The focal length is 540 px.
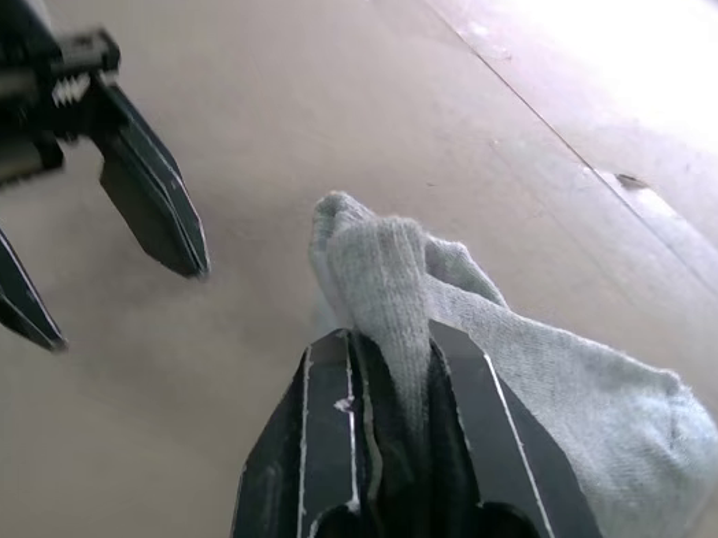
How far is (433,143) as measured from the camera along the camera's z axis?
0.266 metres

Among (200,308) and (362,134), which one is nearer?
(200,308)

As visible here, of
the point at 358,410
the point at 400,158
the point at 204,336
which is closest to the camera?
the point at 358,410

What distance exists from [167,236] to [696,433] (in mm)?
175

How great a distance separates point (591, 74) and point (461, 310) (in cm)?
23.0

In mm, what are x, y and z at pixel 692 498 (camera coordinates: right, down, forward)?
(96, 67, 155)

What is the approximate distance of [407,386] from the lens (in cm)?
7.4

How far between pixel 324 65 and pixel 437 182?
11.1 cm

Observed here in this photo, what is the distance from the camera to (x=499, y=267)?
21.9 centimetres

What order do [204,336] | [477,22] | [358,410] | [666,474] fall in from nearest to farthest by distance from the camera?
1. [358,410]
2. [666,474]
3. [204,336]
4. [477,22]

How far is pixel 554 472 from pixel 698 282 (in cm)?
19.1

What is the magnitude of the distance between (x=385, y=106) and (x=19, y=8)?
0.168m

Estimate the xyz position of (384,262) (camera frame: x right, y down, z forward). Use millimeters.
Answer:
(4, -1, 86)

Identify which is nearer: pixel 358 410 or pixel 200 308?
pixel 358 410

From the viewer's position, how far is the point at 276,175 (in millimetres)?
251

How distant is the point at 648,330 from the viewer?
0.201m

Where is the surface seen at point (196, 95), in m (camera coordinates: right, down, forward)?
(-0.087, -0.093, 0.285)

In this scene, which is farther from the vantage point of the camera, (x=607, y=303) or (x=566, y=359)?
(x=607, y=303)

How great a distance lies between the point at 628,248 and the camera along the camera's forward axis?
226 mm

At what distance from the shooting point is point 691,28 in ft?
1.093

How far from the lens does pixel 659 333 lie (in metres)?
0.200

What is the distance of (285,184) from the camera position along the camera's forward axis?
0.247 metres

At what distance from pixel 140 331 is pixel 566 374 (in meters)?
0.150
